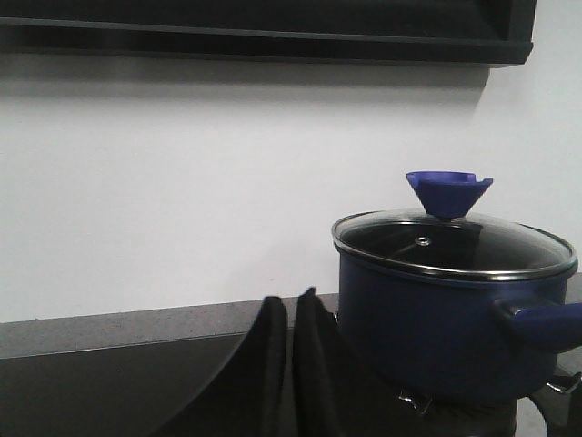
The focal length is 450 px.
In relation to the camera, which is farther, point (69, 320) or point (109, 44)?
point (69, 320)

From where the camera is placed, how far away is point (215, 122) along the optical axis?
0.539 m

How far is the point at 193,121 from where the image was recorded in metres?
0.533

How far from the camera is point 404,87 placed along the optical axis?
1.930 feet

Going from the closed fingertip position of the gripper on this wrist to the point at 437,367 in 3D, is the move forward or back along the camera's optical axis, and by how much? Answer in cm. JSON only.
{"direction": "forward", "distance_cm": 16.3}

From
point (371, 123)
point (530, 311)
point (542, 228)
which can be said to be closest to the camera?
point (530, 311)

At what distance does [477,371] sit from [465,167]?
40.1 centimetres

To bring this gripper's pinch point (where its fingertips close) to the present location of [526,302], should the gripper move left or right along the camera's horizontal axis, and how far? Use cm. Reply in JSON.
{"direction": "right", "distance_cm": 13.5}

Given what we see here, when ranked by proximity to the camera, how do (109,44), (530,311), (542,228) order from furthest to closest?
(542,228) → (109,44) → (530,311)

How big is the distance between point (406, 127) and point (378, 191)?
9.3cm

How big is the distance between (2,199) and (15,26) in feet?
0.627

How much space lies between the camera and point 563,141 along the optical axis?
2.144 ft

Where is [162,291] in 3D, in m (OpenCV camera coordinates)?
(-0.161, 0.114, 0.562)

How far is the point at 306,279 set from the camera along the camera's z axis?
1.986ft

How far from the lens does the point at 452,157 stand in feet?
2.030

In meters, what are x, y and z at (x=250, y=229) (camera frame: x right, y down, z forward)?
(-0.053, 0.038, 0.574)

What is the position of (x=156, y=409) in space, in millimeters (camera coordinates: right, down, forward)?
(-113, 175, 380)

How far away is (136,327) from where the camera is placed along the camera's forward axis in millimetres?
518

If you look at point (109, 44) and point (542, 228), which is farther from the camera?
point (542, 228)

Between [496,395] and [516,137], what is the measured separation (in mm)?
455

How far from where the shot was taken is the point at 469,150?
24.52 inches

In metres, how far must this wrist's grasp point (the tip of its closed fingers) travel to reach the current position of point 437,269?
0.172

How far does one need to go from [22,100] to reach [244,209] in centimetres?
27.1

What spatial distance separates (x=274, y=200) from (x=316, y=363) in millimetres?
494

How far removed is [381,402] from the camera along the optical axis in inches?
2.76

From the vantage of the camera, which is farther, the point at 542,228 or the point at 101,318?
the point at 542,228

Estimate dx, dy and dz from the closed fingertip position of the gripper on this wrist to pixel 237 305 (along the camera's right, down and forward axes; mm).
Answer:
(-69, 102, 461)
